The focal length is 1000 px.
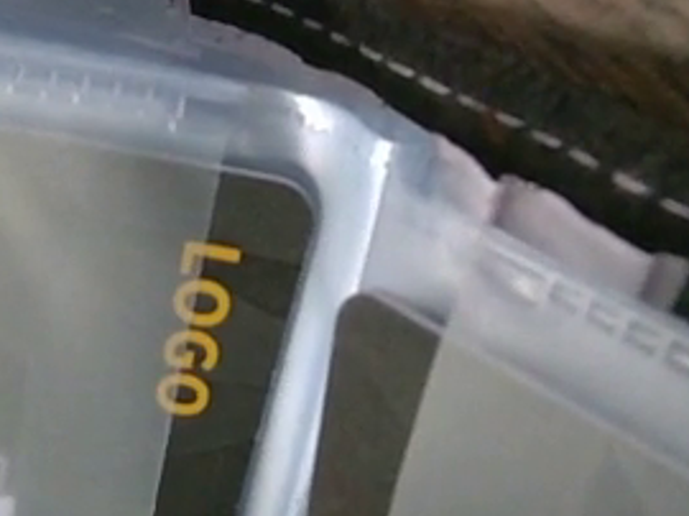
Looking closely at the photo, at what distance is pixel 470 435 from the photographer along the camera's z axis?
0.065 meters

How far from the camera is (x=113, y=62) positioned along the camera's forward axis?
0.062 metres

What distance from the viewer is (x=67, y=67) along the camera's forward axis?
0.202ft

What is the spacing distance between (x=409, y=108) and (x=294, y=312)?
0.051 ft

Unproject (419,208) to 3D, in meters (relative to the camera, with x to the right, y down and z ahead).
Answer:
(0.004, -0.003, 0.065)

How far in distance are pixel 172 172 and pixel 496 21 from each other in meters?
0.022

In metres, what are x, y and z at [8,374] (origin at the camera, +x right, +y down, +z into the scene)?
(-0.025, 0.009, 0.072)

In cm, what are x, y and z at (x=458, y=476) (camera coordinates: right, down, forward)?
(0.7, 1.4, 6.6)

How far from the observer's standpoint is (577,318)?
60 mm

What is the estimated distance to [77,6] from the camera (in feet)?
0.258

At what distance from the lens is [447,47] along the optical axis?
0.067 m

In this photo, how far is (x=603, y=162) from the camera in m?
0.061

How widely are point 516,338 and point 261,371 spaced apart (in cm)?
1.9

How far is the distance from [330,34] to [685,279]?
0.096ft

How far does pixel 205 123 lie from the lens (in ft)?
0.209

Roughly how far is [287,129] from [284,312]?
13 millimetres

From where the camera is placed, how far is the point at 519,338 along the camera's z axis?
0.062 m
